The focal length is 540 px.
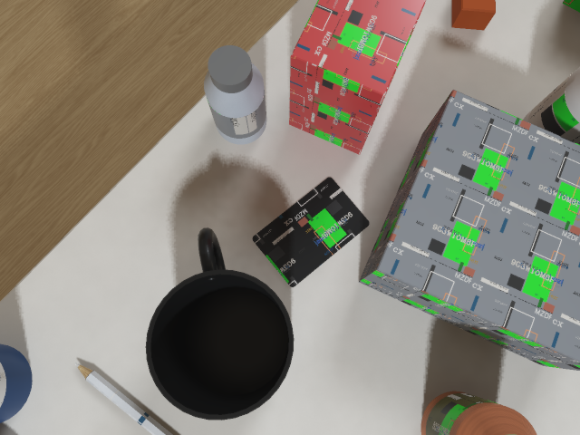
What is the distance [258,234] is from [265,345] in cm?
9.0

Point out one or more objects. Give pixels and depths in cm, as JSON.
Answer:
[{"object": "mug", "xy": [219, 340], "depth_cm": 42.9}, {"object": "card", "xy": [311, 231], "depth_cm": 45.1}, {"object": "bottle", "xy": [236, 95], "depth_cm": 38.7}, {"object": "box", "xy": [348, 66], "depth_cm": 35.2}]

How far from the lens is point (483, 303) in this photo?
0.350 metres

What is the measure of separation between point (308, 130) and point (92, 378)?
10.29 inches

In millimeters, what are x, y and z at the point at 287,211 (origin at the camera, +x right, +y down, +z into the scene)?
(-2, -5, 455)

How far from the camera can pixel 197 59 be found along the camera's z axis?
1.362 metres

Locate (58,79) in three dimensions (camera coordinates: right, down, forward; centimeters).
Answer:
(-56.4, -33.7, 134.7)

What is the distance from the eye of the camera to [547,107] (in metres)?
0.422

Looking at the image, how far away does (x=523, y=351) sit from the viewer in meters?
0.403

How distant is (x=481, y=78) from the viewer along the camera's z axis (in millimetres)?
483

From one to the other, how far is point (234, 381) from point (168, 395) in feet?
0.350

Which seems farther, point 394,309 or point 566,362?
point 394,309

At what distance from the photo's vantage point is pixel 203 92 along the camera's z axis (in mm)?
1344

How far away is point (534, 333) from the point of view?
13.64 inches

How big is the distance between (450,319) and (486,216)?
9.6 centimetres

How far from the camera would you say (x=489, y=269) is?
1.164 feet

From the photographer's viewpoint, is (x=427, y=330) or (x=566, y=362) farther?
(x=427, y=330)
